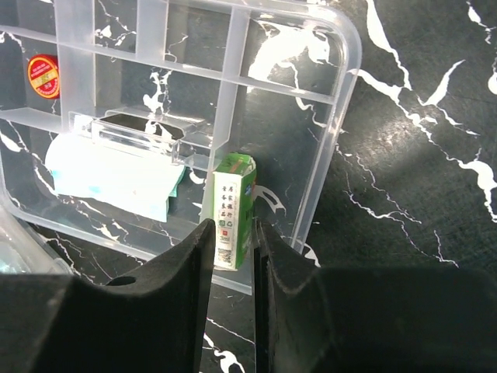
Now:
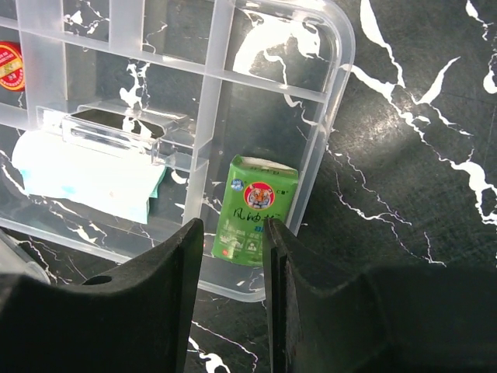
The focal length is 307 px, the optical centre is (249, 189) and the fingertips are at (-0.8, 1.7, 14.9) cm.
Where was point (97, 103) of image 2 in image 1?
[122, 109]
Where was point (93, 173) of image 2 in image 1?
[118, 174]
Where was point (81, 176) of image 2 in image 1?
[106, 176]
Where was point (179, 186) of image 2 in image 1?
[197, 186]
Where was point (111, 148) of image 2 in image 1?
[135, 149]
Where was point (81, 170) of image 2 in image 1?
[107, 171]
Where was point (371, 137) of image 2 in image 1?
[380, 137]
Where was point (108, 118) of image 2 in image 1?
[132, 122]
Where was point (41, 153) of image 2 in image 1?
[71, 155]
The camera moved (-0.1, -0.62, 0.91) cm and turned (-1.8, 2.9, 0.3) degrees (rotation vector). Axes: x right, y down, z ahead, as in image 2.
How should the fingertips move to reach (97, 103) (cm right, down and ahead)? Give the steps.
Same point in image 1: (122, 109)
Lens distortion: small
Without the rotation = (122, 109) rotated by (1.8, -2.9, -0.3) degrees = (102, 97)
Shift in y = 97 - 103 = -6 px, too small to triangulate
Depth by eye ≈ 17.4 cm
Right of the camera = (x - centre x) · depth / focal length = (97 - 249) · 17.4 / 307 = -8.6 cm
Down from the camera = (y - centre y) · depth / focal length = (103 - 189) · 17.4 / 307 = -4.9 cm
From the fingertips = (right, down, depth) - fingertips = (-8.6, -4.9, 17.4) - (-0.8, 1.7, 14.9) = (-7.8, -6.6, 2.5) cm
Between the fingers? no
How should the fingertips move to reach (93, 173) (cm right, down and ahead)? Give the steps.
Same point in image 1: (118, 174)
Lens distortion: small
Without the rotation = (118, 174) rotated by (1.8, -2.9, -0.3) degrees = (99, 165)
Shift in y = 165 - 173 = -8 px, too small to triangulate
Depth by eye ≈ 18.1 cm
Right of the camera = (x - centre x) · depth / focal length = (93 - 249) · 18.1 / 307 = -9.2 cm
Down from the camera = (y - centre y) · depth / focal length = (173 - 189) · 18.1 / 307 = -0.9 cm
From the fingertips = (right, down, depth) - fingertips = (-9.2, -0.9, 18.1) - (-0.8, 1.7, 14.9) = (-8.4, -2.6, 3.2) cm
Between the fingers? no
